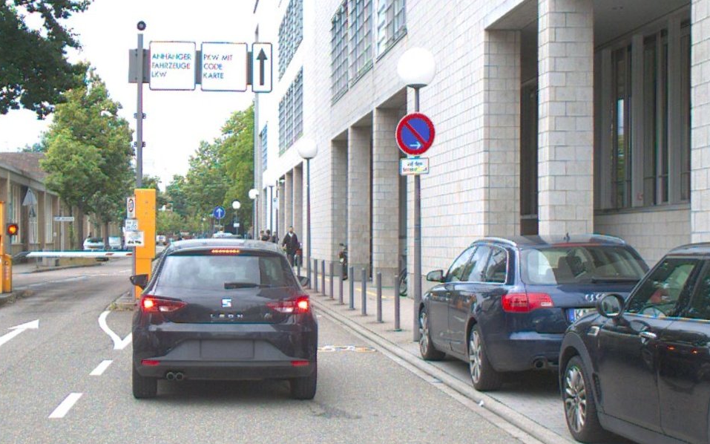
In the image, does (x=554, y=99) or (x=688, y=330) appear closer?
(x=688, y=330)

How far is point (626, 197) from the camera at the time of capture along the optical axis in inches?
905

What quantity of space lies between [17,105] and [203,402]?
30.5 meters

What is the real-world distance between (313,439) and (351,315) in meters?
14.0

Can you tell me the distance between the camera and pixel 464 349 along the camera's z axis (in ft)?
41.5

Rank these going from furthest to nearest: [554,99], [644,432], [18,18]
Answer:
[18,18], [554,99], [644,432]

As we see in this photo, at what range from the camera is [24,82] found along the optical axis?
40.6 m

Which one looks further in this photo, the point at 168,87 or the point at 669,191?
the point at 168,87

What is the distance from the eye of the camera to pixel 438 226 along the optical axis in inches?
987

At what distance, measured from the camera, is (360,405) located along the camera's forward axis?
11004 mm

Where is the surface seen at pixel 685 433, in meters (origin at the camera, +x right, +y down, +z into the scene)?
(1.97, 1.21, 7.41)

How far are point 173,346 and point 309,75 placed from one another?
42.1m

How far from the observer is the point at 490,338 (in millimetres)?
11440

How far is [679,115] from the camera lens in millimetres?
19469

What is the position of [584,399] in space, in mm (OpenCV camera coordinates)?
(1710, 1262, 9160)

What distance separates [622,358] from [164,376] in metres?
4.05

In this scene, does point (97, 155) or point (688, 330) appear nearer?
point (688, 330)

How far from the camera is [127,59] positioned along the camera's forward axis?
26.3 m

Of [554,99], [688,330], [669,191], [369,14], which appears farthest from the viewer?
[369,14]

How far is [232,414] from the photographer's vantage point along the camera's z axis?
10222 millimetres

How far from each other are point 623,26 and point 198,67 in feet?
32.3

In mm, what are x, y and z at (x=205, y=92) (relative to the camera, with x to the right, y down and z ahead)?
(-3337, -2748, 26475)

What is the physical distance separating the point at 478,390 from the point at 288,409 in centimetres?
226
